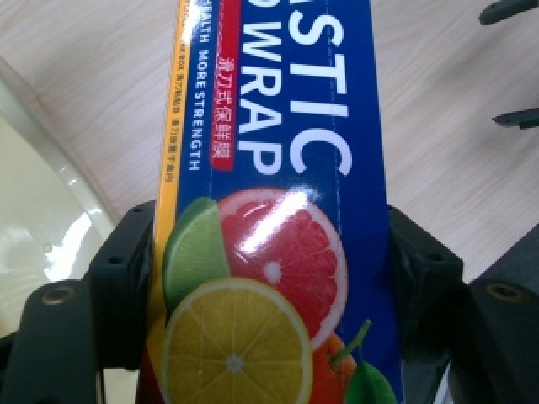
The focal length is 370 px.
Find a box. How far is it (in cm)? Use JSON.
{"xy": [272, 307], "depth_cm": 7.8}
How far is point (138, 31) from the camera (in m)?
0.36
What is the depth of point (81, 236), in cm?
33.9
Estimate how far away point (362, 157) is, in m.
0.09
